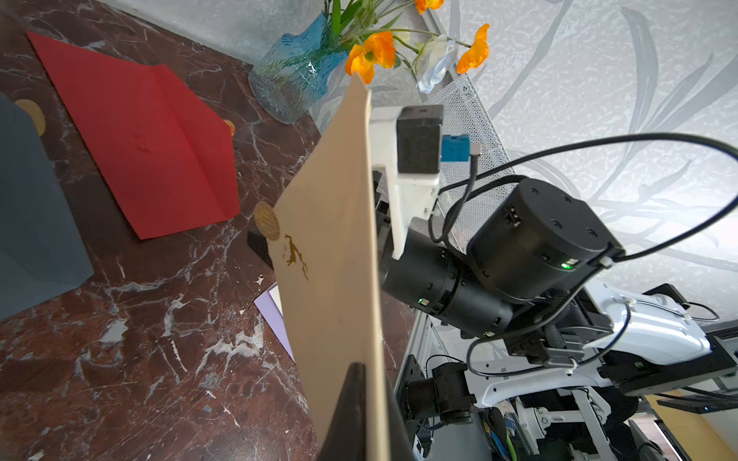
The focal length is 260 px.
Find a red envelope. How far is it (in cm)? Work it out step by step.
Position in the image: (157, 140)
Edges: (88, 147), (191, 91)
Span in the image = sqrt((191 - 88)^2 + (147 - 91)^2) = 117 px
Actual span: about 14.9 cm
Distance = focal length * actual span / span in the image = 260 * 14.9 / 117 = 33.1 cm
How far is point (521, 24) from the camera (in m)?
0.588
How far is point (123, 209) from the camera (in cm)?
26.3
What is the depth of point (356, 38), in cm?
46.6
